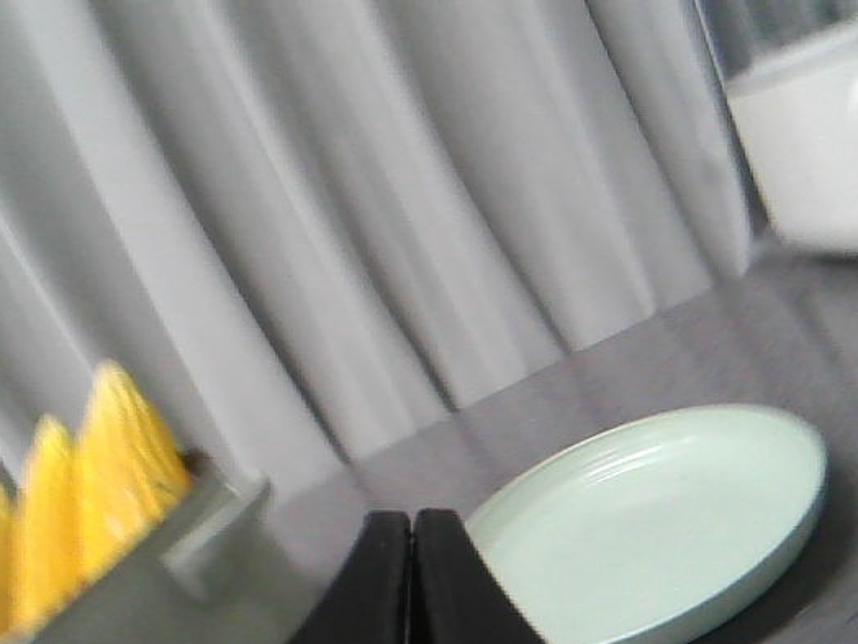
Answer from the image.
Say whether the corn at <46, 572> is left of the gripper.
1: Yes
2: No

1

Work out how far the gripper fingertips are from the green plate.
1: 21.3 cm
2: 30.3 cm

2

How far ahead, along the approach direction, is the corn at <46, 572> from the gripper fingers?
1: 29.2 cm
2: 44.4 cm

1

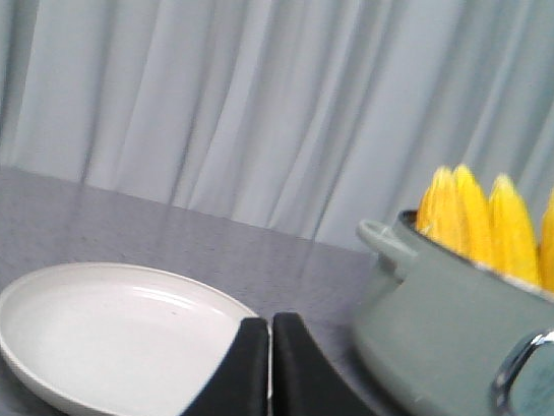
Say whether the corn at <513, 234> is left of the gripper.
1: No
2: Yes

1

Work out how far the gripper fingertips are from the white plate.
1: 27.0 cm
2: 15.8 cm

1

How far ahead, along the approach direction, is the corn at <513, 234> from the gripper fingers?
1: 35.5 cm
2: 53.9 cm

1

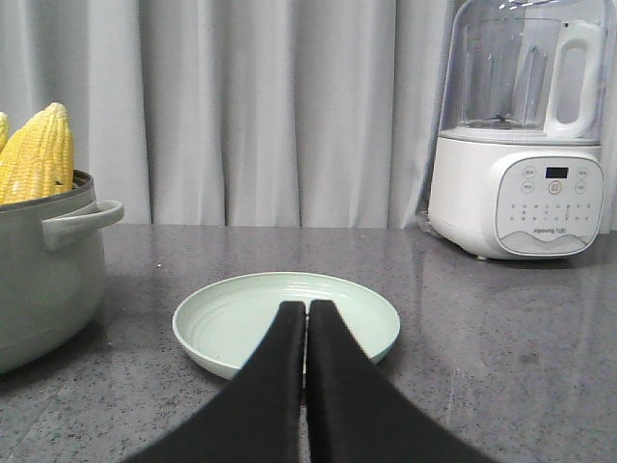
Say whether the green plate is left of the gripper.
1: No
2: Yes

2

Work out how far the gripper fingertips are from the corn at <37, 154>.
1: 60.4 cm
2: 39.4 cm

2

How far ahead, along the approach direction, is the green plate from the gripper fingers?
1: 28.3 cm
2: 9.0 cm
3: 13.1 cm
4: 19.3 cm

1

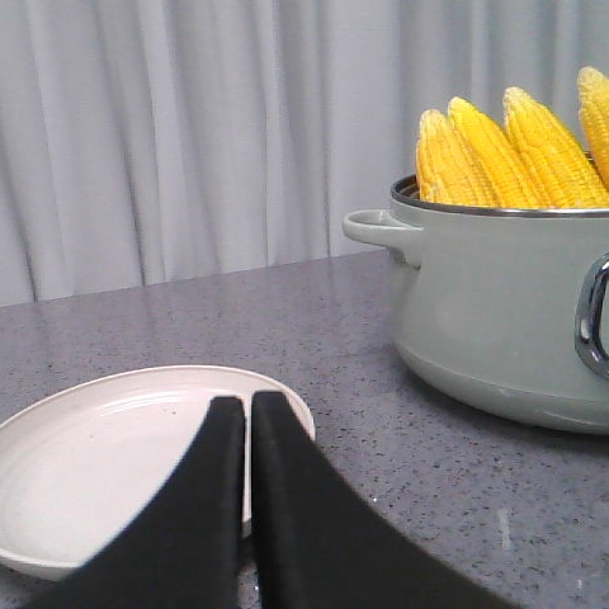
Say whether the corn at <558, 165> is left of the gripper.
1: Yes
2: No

2

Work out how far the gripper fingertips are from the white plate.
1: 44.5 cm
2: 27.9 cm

2

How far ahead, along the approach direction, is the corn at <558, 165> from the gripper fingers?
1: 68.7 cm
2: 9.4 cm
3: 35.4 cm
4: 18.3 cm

3

